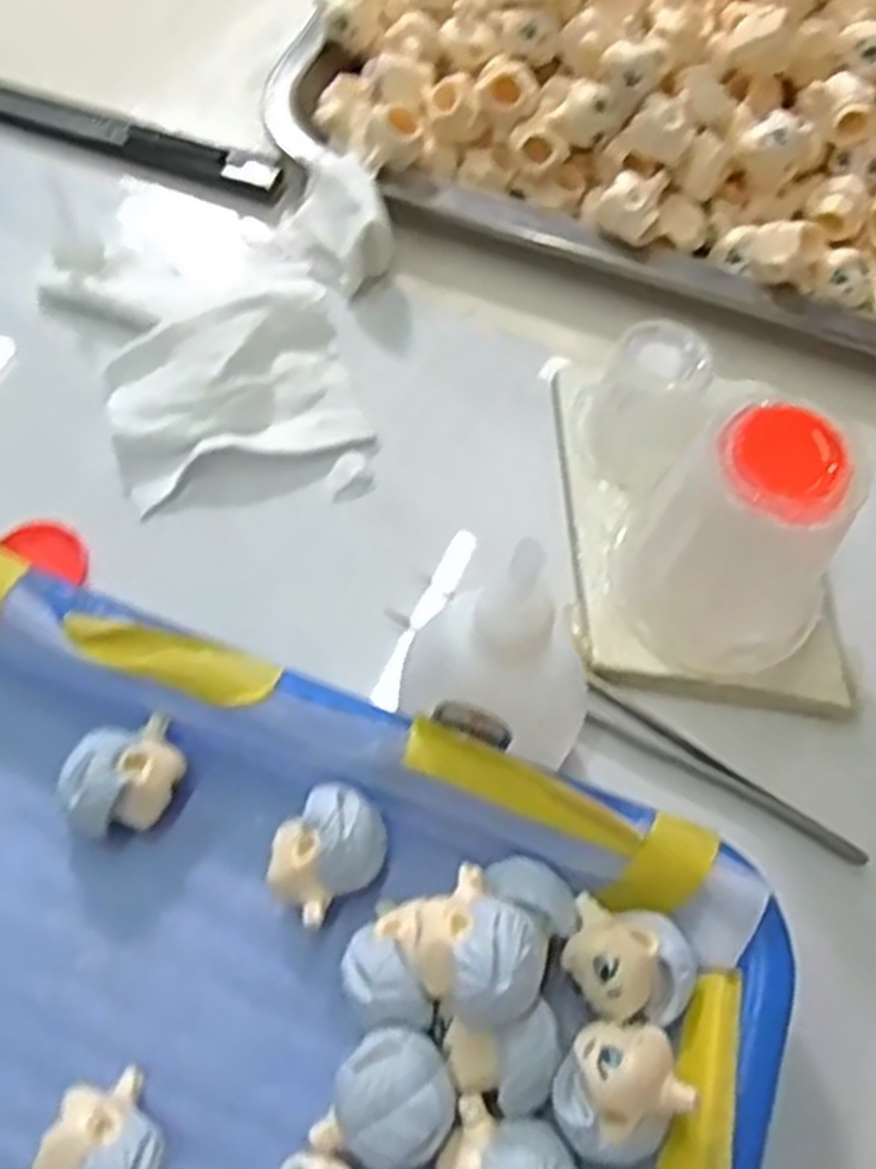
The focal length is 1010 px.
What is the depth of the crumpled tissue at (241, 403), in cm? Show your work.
Edges: (111, 442), (345, 368)
True size ≈ 7.4 cm
Apparent size = sqrt((345 - 111)^2 + (442 - 368)^2) = 245 px
Distance = focal length * true size / apparent size = 1010 * 7.4 / 245 = 30.5 cm
